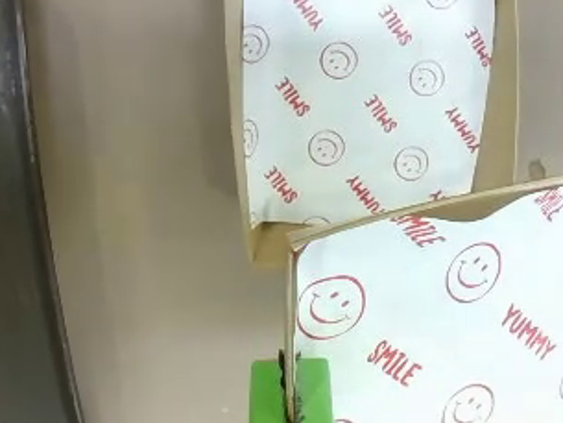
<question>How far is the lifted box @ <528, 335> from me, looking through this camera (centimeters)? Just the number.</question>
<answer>16.7</answer>
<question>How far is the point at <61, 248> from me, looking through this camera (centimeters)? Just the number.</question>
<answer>33.5</answer>
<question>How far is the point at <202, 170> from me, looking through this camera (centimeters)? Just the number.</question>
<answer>32.7</answer>
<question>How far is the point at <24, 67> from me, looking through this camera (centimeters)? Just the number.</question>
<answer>29.2</answer>
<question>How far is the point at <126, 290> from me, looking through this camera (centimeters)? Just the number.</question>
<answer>34.5</answer>
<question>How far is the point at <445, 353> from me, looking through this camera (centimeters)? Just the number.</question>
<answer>15.8</answer>
